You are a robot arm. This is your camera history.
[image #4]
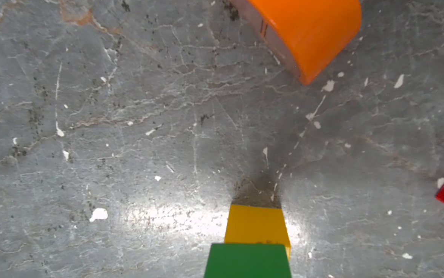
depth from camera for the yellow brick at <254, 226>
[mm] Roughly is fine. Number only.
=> 132
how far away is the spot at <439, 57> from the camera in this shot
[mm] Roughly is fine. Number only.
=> 126
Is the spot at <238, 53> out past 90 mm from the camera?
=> Yes
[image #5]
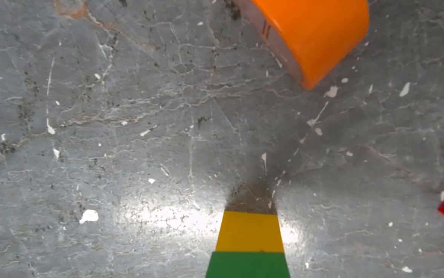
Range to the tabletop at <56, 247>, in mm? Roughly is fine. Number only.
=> 167
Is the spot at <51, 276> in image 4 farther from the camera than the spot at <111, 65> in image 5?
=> Yes
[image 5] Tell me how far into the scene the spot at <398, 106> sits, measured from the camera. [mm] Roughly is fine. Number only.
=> 126
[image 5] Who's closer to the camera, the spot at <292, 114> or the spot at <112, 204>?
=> spot at <292, 114>
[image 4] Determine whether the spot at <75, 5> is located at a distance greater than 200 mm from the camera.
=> No
